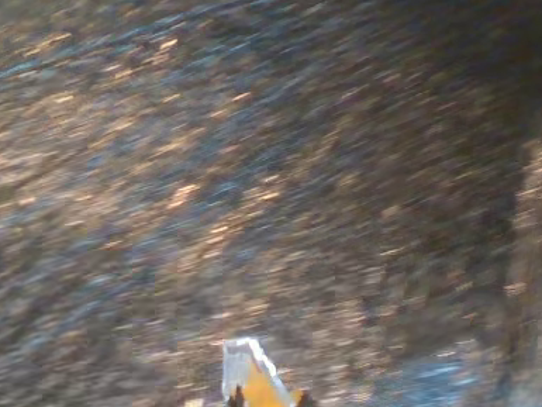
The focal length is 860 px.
| the spot at (299, 240) z distance from camera | 33.1 cm |
| more distant: the spot at (17, 220) or the spot at (382, 171) | the spot at (382, 171) |
| range to the spot at (166, 361) | 31.3 cm |
| depth at the spot at (247, 103) | 32.0 cm |
| real distance the spot at (17, 220) to the spot at (97, 30) | 7.0 cm |
| the spot at (278, 168) depth value | 32.7 cm |
| the spot at (97, 30) range from camera | 29.8 cm |
| point-to-point distance the spot at (278, 168)–the spot at (166, 361) | 8.3 cm |
